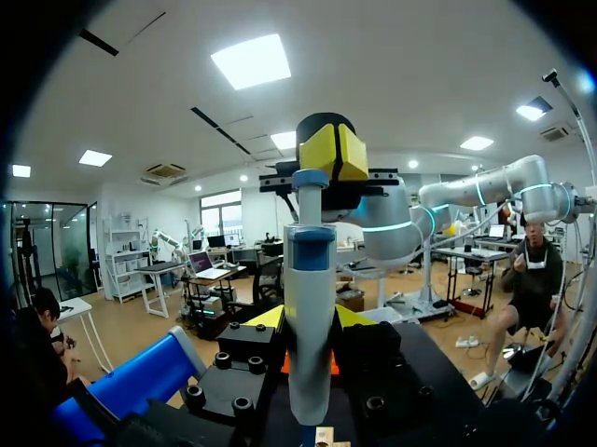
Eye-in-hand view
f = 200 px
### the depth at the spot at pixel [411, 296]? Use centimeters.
About 235 cm

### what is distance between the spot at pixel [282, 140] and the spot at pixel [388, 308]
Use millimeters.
About 2785 mm

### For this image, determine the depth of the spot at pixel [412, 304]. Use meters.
About 2.13 m

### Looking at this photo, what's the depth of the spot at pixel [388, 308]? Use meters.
About 1.75 m

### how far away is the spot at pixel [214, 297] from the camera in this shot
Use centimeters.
About 240 cm

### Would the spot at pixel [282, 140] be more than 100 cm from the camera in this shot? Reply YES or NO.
YES

